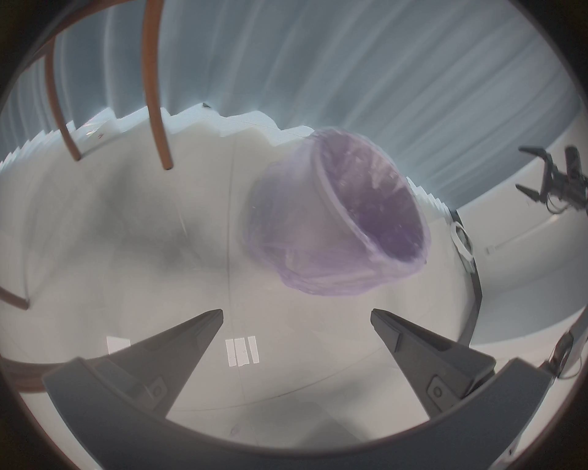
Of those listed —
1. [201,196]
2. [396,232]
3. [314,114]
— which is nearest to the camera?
[396,232]

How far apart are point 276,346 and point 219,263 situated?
0.648 feet

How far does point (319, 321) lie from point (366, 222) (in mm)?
236

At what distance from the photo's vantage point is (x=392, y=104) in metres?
0.44

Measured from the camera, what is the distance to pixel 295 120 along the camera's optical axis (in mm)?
483

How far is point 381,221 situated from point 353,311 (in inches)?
9.69

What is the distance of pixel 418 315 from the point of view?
488 mm

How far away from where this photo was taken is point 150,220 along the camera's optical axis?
9.95 inches

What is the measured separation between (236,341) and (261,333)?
0.156ft

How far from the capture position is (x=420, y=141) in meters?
0.56

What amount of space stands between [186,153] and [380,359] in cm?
77.3

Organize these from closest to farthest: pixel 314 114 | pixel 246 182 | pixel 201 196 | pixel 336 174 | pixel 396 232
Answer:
pixel 396 232 < pixel 336 174 < pixel 201 196 < pixel 246 182 < pixel 314 114

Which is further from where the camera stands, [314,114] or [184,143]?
[314,114]

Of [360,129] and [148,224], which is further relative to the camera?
[360,129]

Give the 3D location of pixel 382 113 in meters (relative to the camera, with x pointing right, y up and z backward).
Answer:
(0.353, 0.483, -0.480)

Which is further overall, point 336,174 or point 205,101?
point 205,101

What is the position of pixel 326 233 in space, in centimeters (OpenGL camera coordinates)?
(3.3, 0.2, -16.1)

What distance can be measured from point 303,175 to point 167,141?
12.61 inches

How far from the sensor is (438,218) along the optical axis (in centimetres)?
102.3

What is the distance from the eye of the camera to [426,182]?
0.86m

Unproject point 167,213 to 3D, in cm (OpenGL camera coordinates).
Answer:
(-26.4, 4.5, -27.4)

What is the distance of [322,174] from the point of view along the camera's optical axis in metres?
0.14

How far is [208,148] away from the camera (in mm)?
372
